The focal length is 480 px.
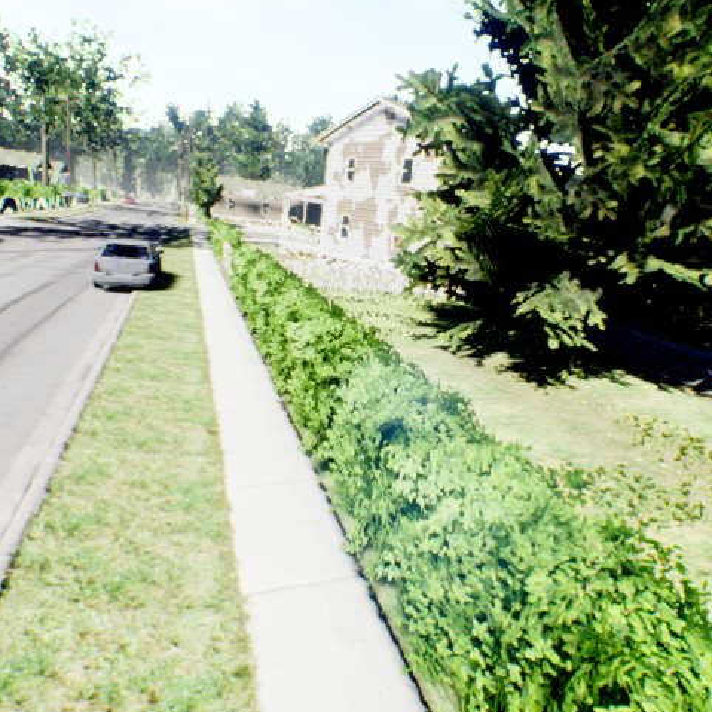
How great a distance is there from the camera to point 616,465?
7.87m

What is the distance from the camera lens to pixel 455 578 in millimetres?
3735

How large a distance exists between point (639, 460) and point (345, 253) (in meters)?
24.1

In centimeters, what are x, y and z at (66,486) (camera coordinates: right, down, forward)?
(-330, 146, 577)

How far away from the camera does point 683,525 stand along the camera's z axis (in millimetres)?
6448

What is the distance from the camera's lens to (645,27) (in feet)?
25.6

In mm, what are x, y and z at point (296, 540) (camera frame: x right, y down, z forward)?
(-614, 1931, 5285)

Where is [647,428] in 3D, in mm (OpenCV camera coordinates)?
(6028, 1463, 9667)

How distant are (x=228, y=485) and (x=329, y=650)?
259 centimetres

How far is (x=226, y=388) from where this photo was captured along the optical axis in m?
9.09

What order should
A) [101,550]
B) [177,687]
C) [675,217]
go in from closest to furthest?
1. [177,687]
2. [101,550]
3. [675,217]

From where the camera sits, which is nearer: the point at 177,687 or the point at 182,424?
the point at 177,687

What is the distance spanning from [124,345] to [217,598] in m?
7.83

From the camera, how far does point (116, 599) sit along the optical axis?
4.35 m

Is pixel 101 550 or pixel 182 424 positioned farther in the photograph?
pixel 182 424

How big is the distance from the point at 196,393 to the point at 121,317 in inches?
227

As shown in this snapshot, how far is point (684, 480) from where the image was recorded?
25.2 feet

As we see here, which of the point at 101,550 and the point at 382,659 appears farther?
the point at 101,550

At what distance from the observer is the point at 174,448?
22.4 ft

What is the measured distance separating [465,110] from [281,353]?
7.16 metres

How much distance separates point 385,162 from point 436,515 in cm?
2621

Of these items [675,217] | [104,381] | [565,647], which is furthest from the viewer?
[675,217]

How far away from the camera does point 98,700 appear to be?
3547 millimetres
